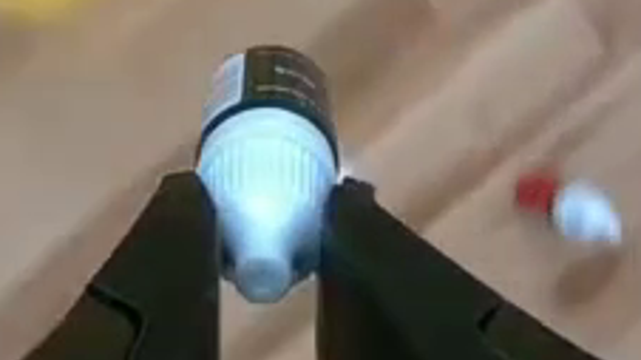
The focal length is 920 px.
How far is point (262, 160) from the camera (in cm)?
10.3
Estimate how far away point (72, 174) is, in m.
0.316
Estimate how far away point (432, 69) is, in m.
0.342
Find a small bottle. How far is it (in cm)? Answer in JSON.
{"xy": [577, 208], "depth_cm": 32.7}
